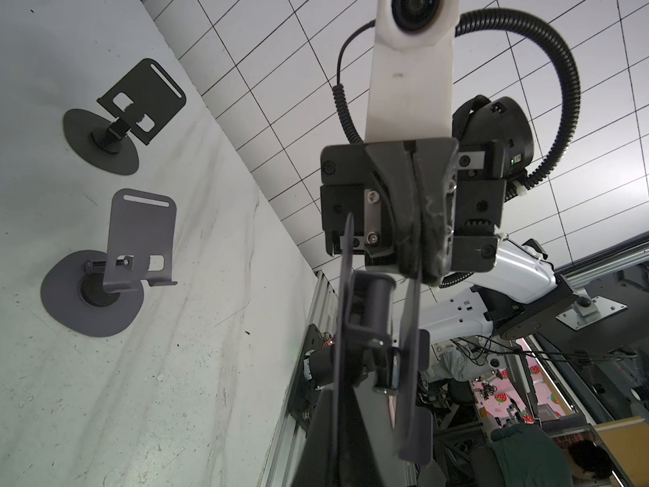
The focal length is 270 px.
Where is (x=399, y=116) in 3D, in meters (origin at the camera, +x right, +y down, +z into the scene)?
(0.039, -0.061, 0.141)

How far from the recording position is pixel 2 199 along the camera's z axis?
0.235 m

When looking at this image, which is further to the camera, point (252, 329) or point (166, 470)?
point (252, 329)

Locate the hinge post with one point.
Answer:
(372, 303)

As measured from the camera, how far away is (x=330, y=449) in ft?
0.208

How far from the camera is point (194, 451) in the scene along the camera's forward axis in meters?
0.290

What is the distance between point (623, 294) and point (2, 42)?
3.795 feet

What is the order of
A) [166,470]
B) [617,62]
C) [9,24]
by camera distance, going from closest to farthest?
[166,470]
[9,24]
[617,62]

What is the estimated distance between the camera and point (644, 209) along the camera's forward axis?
0.608 m

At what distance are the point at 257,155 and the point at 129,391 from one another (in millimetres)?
544

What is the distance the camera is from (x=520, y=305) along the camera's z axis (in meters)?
0.399

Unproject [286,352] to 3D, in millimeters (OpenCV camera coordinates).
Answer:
(-68, 188, 499)

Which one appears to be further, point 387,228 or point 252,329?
point 252,329

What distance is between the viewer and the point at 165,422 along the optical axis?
27.8 centimetres

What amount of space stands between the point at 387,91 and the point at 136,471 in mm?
345

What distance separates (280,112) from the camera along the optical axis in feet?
2.098

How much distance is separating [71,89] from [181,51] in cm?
36.9

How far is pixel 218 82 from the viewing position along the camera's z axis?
2.080 feet
